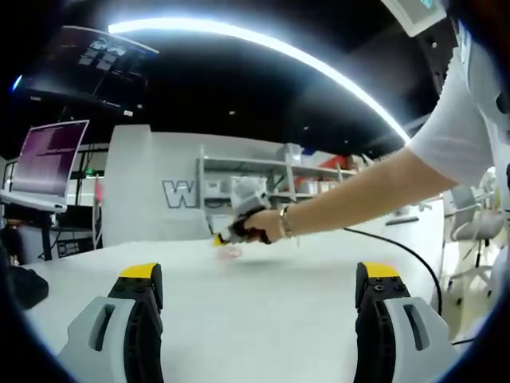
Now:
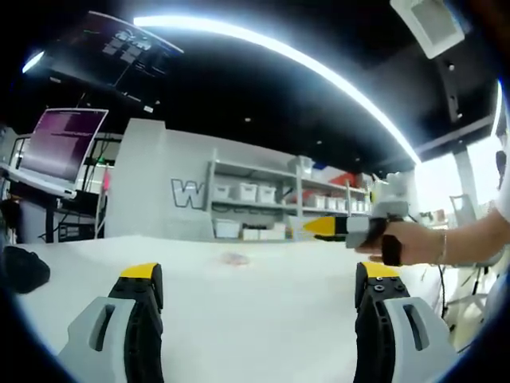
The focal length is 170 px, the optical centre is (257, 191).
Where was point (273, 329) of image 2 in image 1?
[267, 320]
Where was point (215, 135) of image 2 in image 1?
[201, 131]
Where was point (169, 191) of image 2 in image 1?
[161, 193]
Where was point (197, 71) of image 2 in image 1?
[176, 70]
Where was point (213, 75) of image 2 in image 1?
[193, 72]
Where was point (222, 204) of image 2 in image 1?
[215, 200]
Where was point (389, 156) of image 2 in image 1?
[378, 136]
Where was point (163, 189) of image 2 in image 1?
[155, 192]
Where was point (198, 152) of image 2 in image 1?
[186, 150]
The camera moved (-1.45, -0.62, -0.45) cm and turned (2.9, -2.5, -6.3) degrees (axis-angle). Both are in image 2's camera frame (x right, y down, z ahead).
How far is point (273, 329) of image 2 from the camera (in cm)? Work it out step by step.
In image 1: (267, 320)
Lens distortion: too large to triangulate
Depth ≈ 12.1 cm
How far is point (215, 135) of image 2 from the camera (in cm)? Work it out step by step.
In image 1: (201, 131)
Lens distortion: too large to triangulate
Depth ≈ 313.6 cm
